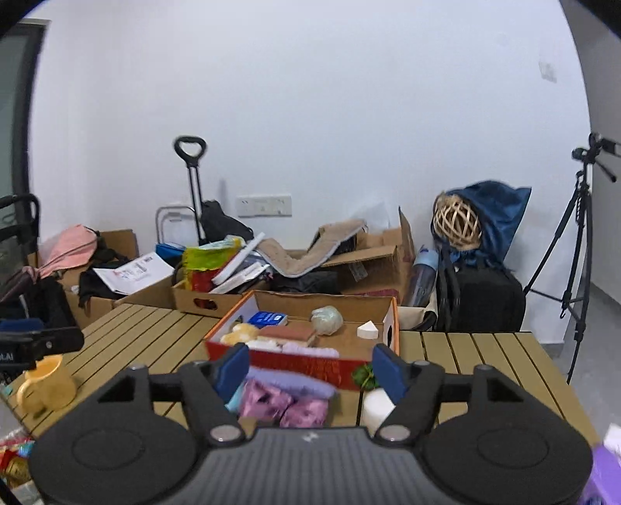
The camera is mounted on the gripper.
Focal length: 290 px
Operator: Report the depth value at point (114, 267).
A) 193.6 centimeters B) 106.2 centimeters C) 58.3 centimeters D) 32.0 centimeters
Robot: B
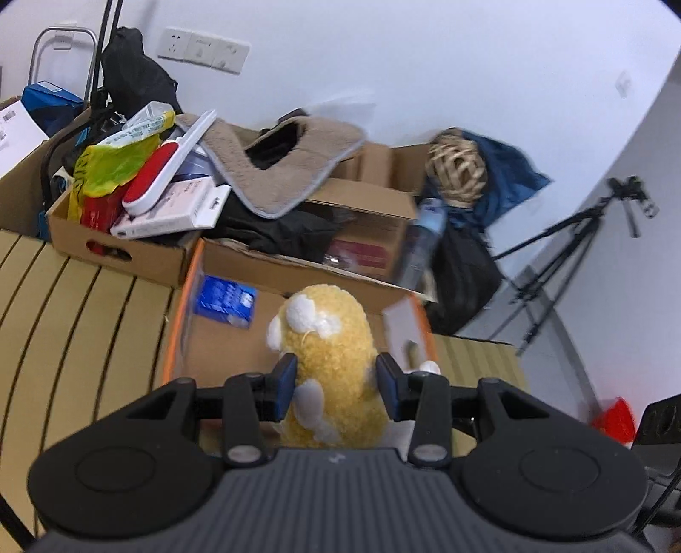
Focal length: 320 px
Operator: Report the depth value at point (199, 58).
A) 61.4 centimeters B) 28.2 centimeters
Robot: A
